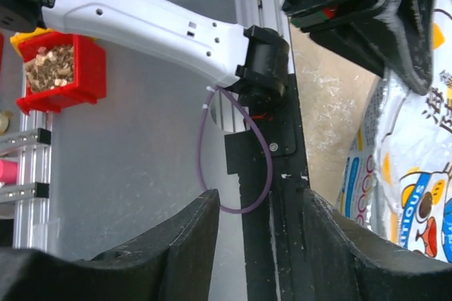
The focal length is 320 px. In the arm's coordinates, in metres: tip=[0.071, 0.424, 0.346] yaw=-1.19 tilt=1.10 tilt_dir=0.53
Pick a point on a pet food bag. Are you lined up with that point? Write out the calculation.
Pet food bag: pixel (415, 184)
Spot straight below the gripper: (324, 233)
Gap right in the image: about 0.087 m
Gap up in the image: about 0.027 m
Image right, in the arm's axes = (cos(yaw), sin(yaw)) = (cos(-1.19), sin(-1.19)) = (0.372, -0.928)
Image up, in the arm's axes = (-sin(yaw), cos(yaw)) = (0.928, 0.372)
Move = gap right * image right + gap up * image up = 0.087 * (0.372, -0.928) + 0.027 * (0.928, 0.372) = (0.057, -0.071) m
New position = tip + move = (0.071, 0.424) + (0.057, -0.071) = (0.128, 0.353) m
Distance to move = sqrt(0.057^2 + (-0.071)^2) = 0.091 m
Lined up (within 0.02 m)? 0.091 >= 0.02, so no
